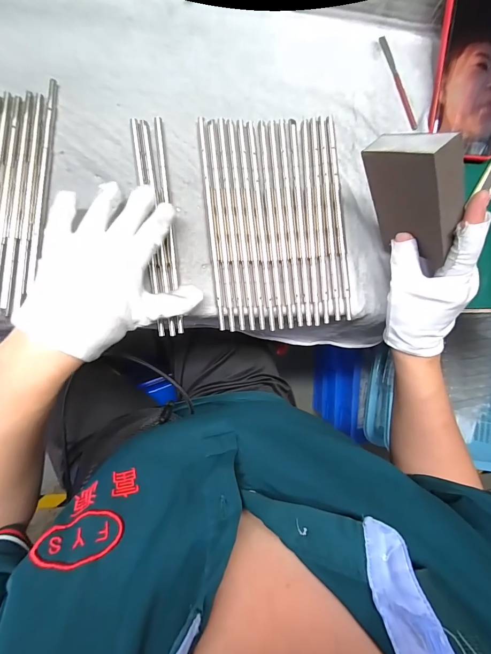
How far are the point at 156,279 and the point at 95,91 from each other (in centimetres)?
19.4

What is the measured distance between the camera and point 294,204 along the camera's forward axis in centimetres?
32.0

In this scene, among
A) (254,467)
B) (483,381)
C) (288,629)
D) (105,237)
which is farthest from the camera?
(483,381)

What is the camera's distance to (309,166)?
1.061 ft

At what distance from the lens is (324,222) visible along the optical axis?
322mm

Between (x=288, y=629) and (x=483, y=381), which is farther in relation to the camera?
(x=483, y=381)

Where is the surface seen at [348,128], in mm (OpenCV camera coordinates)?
(109, -209, 329)

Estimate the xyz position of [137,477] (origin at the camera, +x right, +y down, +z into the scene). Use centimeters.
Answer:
(-7.8, 10.9, 22.5)

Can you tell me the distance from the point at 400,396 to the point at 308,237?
0.199 meters

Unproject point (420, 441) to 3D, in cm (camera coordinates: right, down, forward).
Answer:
(18.2, 12.0, 32.6)

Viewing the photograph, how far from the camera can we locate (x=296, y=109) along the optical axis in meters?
0.326

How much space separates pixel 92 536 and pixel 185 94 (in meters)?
0.386

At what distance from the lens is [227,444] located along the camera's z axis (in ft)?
0.790

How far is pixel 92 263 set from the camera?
26.1cm

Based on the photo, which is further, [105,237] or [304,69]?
[304,69]

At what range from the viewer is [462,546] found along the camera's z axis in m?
0.185

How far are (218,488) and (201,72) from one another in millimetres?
387

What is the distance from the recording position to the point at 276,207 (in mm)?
318

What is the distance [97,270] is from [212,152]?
0.543 feet

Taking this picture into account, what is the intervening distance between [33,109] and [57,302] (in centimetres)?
20.3

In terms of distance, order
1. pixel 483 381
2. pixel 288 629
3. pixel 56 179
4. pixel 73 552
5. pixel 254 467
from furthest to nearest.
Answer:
1. pixel 483 381
2. pixel 56 179
3. pixel 254 467
4. pixel 73 552
5. pixel 288 629

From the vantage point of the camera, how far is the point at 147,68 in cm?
31.2
